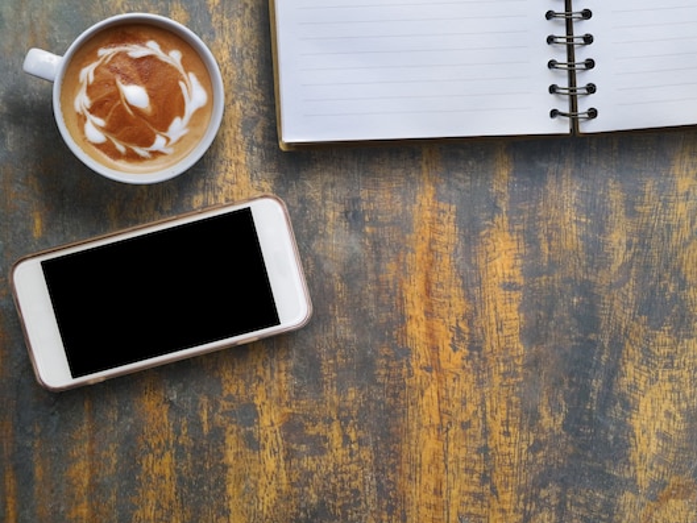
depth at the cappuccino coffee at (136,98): 648 millimeters.
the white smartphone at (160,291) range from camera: 672 millimeters.
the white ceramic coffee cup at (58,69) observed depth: 643 millimeters.
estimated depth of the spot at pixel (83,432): 683 millimeters.
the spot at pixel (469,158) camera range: 691 millimeters.
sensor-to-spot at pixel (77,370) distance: 672 millimeters.
